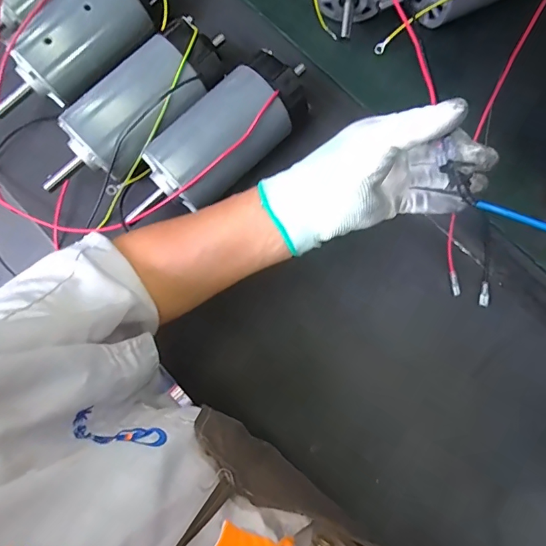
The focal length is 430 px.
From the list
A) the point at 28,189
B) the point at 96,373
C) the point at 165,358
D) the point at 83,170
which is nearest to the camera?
the point at 96,373

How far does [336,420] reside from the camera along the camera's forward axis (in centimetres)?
42.6

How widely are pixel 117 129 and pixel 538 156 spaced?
43.0 centimetres

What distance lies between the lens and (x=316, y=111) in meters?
0.46

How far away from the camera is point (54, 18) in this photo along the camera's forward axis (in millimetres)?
413

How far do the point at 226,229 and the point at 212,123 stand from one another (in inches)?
5.31

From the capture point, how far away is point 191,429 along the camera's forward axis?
0.818 feet

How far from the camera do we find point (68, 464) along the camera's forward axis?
18.2 centimetres

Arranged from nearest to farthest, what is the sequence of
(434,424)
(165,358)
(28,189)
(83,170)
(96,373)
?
(96,373) < (165,358) < (434,424) < (83,170) < (28,189)

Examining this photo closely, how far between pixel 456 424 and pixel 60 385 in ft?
1.16

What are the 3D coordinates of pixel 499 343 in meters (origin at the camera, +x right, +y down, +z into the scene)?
(0.218, 0.068, 0.414)

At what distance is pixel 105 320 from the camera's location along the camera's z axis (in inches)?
10.12

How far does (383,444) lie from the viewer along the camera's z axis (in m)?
0.42

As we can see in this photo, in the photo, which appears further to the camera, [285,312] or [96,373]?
[285,312]

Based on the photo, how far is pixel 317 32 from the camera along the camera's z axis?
0.49 meters

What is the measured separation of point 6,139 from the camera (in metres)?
0.47

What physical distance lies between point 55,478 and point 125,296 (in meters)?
0.13

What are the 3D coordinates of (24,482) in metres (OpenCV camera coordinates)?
(-0.094, 0.079, 0.165)

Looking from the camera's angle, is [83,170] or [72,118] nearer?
[72,118]

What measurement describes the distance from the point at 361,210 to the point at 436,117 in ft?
0.27

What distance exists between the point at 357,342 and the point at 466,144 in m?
0.22

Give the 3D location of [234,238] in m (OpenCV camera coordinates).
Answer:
(-0.029, -0.026, 0.325)

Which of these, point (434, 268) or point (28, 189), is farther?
point (28, 189)
